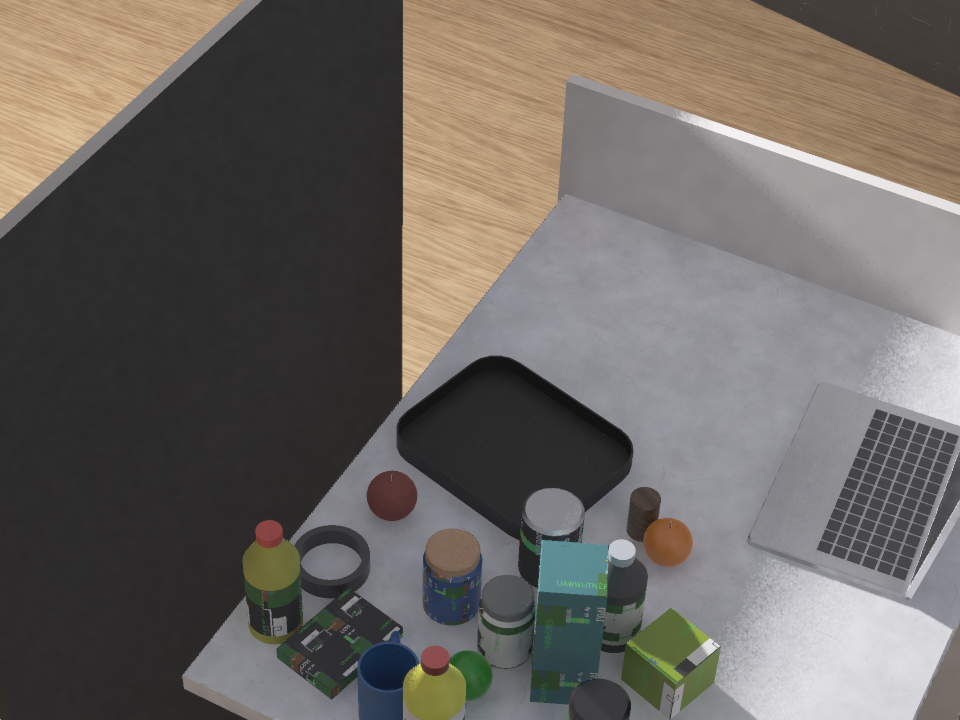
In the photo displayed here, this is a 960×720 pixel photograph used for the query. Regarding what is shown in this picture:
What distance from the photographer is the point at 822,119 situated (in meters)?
4.484

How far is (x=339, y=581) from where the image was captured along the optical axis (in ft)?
7.526

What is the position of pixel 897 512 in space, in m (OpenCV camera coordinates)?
(0.520, 0.190, 2.412)

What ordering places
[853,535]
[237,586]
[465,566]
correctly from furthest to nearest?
[237,586] > [853,535] > [465,566]

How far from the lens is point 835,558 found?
2356 mm

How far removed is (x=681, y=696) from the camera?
2.181m

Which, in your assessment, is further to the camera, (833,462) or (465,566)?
(833,462)

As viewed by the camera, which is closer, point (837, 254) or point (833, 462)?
point (833, 462)

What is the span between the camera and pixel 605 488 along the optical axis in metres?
2.424

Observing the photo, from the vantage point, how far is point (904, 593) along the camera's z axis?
91.40 inches

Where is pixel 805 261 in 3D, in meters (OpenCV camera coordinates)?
(0.455, -0.138, 2.708)

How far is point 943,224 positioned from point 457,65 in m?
2.206

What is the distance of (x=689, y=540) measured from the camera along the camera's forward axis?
7.641ft

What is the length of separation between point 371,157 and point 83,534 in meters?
0.744

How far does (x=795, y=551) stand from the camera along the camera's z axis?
7.751ft

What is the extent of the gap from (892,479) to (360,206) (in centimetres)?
92.6

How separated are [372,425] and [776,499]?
1033 millimetres
